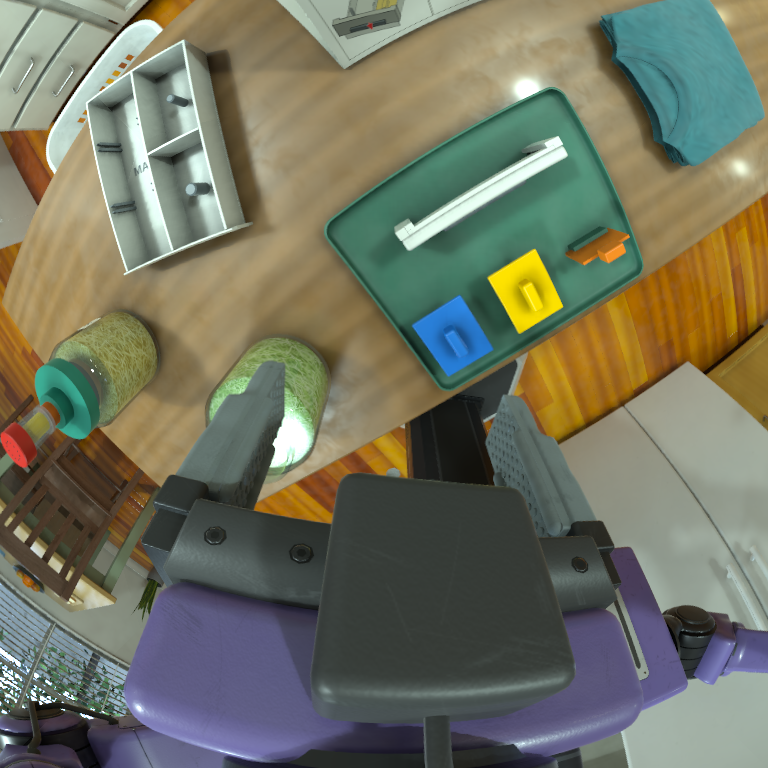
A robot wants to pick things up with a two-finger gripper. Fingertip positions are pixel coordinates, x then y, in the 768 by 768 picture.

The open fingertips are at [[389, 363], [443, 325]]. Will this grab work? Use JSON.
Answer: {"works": false, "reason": "finger_hits_object"}

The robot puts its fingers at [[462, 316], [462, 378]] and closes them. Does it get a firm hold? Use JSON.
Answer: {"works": false, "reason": "slips"}

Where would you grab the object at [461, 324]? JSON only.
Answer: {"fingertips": [[421, 352], [484, 312]]}

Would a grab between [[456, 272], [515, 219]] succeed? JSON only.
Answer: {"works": false, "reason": "misses"}

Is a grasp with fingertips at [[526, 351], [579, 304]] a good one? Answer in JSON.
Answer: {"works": false, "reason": "misses"}

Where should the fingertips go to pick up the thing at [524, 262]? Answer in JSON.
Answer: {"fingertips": [[492, 309], [554, 271]]}

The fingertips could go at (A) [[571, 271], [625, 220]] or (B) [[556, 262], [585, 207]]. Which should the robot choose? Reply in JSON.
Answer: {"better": "A", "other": "misses"}

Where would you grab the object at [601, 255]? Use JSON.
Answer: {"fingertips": [[567, 265], [629, 229]]}

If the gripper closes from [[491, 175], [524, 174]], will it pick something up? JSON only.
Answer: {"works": false, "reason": "too_narrow"}

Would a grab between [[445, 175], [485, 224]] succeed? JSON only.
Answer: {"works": true}

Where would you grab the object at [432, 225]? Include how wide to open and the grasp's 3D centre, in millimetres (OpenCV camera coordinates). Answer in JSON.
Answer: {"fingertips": [[468, 174], [490, 208]], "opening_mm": 39, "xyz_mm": [89, -179, 294]}

